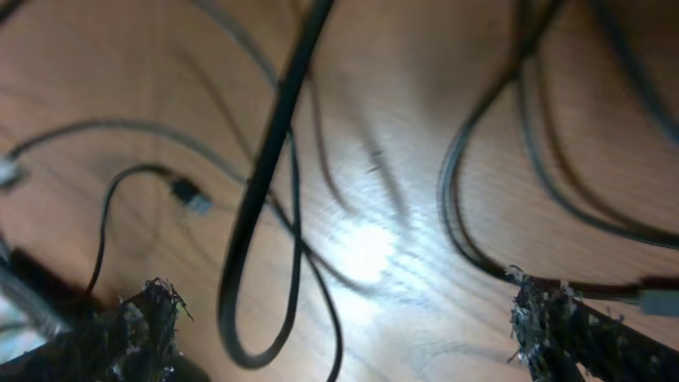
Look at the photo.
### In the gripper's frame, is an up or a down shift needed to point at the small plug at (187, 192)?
In the tool frame, pointing straight at the small plug at (187, 192) requires the gripper to move down.

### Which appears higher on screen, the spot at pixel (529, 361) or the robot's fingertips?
In the photo, the robot's fingertips appear higher than the spot at pixel (529, 361).

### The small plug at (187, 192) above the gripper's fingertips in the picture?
Yes.

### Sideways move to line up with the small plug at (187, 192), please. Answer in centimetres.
The TCP must translate sideways to align with the small plug at (187, 192), by 11.6 centimeters left.

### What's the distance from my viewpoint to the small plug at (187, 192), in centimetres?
The small plug at (187, 192) is at a depth of 26.4 centimeters.

